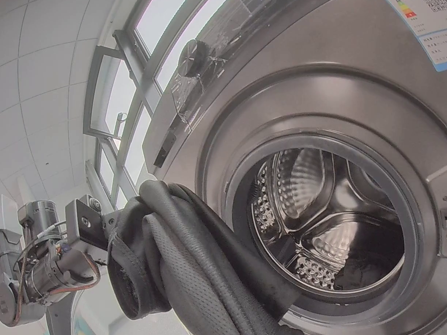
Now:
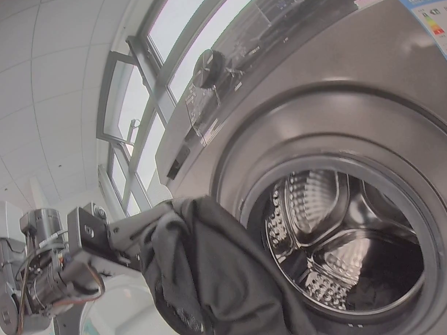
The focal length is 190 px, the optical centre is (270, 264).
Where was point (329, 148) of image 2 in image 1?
[308, 128]
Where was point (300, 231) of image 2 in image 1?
[288, 216]
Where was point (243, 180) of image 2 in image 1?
[228, 163]
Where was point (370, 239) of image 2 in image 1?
[357, 223]
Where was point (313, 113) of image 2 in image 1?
[293, 95]
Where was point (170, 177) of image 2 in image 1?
[157, 165]
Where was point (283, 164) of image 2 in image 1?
[265, 145]
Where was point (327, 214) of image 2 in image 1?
[314, 199]
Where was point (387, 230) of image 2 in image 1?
[374, 213]
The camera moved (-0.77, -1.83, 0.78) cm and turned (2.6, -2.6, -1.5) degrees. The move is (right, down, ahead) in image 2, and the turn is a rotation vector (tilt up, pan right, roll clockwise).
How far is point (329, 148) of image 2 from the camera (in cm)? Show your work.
Match in image 1: (308, 128)
Lens distortion: too large to triangulate
Depth ~ 17.7 cm
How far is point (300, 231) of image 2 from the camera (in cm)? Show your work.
Match in image 1: (288, 216)
Lens distortion: small
Without the rotation = (288, 216) rotated by (-2.6, 2.6, 1.5) degrees = (298, 225)
Parallax in y = 225 - 231 = -6 px, too small to triangulate
Depth ~ 61.4 cm
